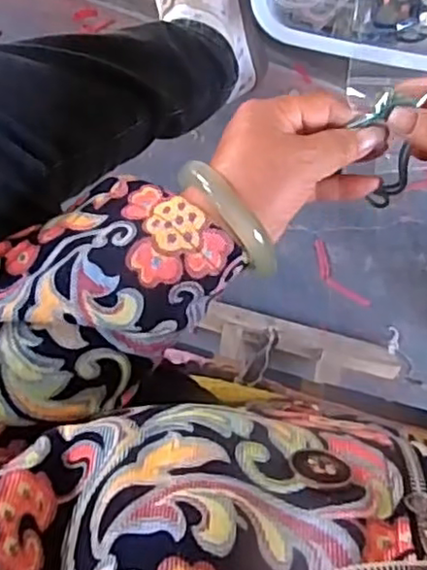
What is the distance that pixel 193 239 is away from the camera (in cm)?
31.9

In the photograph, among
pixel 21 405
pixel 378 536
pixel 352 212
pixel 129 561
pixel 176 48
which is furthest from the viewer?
pixel 352 212

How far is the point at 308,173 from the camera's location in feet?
1.094

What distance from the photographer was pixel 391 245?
0.815 m

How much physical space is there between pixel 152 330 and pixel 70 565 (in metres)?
0.120

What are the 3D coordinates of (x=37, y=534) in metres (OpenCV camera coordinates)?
(-0.059, 0.082, 0.230)

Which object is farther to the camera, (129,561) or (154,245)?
(154,245)

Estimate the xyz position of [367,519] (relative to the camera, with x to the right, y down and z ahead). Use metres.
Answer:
(0.054, 0.081, 0.240)

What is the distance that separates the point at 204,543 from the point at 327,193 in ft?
0.702

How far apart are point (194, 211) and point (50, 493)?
0.473 feet

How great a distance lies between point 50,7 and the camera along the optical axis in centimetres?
81.9

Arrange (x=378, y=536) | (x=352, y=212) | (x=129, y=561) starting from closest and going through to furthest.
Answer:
(x=129, y=561) < (x=378, y=536) < (x=352, y=212)

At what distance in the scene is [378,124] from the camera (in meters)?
0.353

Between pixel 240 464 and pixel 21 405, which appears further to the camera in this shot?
pixel 21 405

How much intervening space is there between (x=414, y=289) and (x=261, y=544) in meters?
0.644

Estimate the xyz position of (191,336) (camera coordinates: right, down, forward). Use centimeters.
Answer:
(-2.8, 6.3, 84.4)

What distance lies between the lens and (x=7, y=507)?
0.222 metres

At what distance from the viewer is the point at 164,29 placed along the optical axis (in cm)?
53.5

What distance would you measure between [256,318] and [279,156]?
501 mm

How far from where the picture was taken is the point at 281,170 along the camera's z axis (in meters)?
0.322

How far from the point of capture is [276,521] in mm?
239

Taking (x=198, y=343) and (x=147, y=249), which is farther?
(x=198, y=343)

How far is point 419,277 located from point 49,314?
617 millimetres
